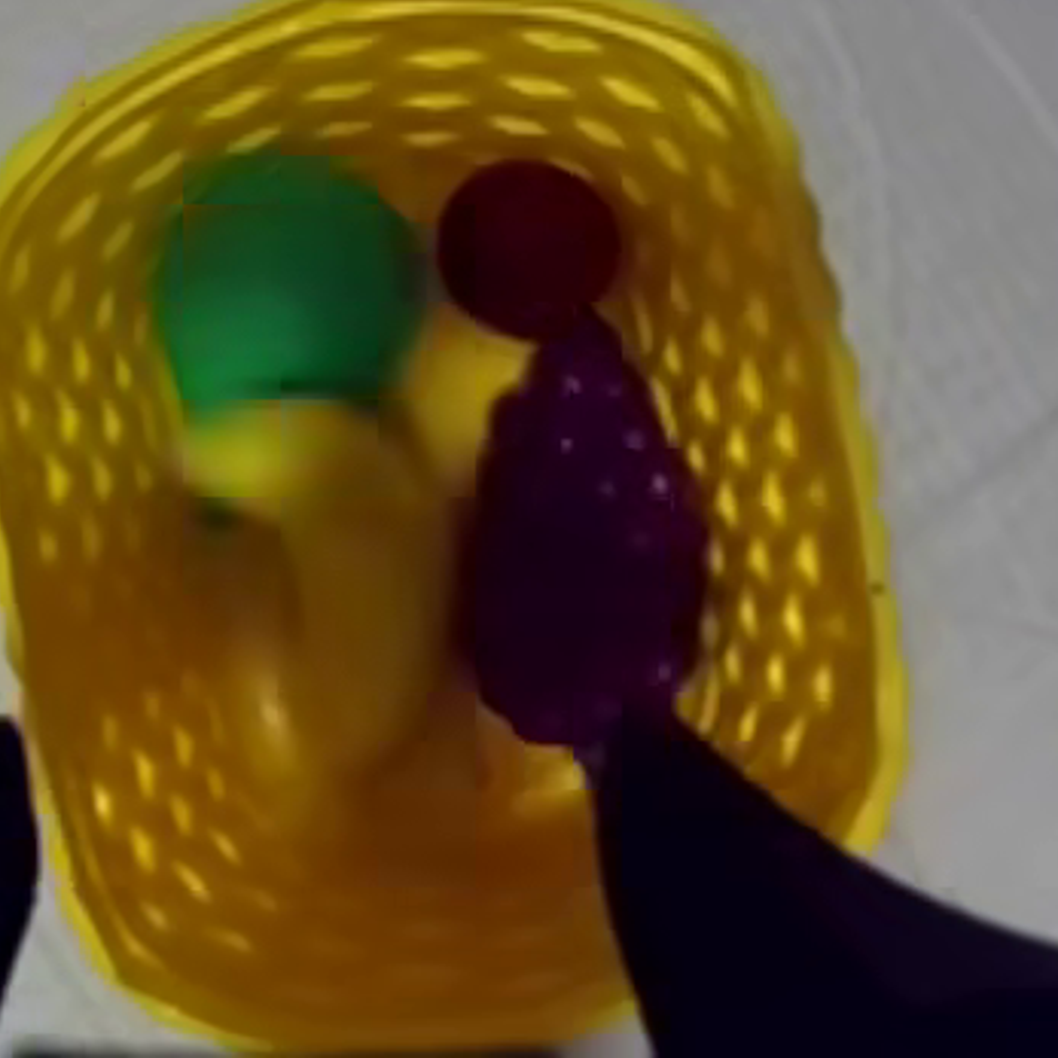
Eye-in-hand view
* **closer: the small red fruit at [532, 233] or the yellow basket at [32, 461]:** The yellow basket
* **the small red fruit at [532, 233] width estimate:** 4.7 centimetres
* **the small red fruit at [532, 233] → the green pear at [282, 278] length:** 6.8 centimetres
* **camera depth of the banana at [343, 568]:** 28.5 centimetres
